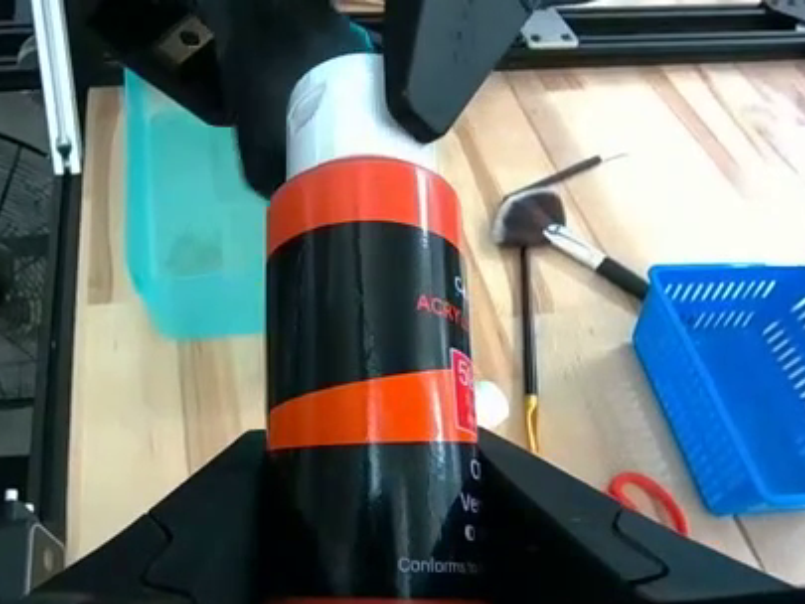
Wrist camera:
Q: The white cap at <342, 126> — depth?
A. 16.0 centimeters B. 6.5 centimeters C. 10.2 centimeters
A: C
Q: sideways and vertical correction to aim the gripper at the white cap at <342, 126>?
A. 0.7 centimeters to the left, then 5.3 centimeters up B. 0.7 centimeters to the left, then 5.3 centimeters down
A: A
